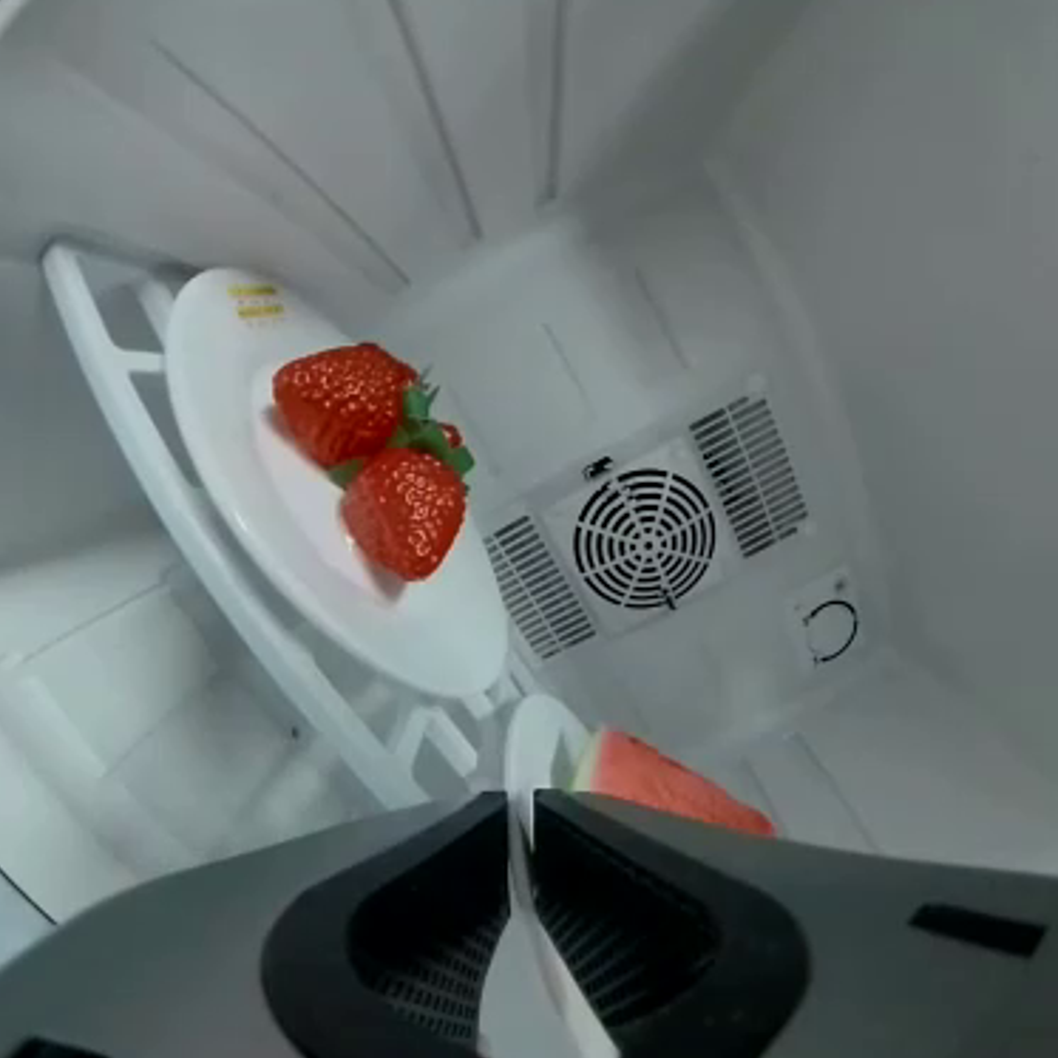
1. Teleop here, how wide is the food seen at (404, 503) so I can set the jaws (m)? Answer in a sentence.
For the food seen at (404, 503), the width is 0.029 m.
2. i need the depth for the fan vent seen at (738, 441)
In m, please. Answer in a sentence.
Seen from the camera, the fan vent seen at (738, 441) lies at a depth of 0.208 m.
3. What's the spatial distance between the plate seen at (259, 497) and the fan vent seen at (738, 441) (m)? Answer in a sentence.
The segment joining the plate seen at (259, 497) and the fan vent seen at (738, 441) has a length of 0.223 m.
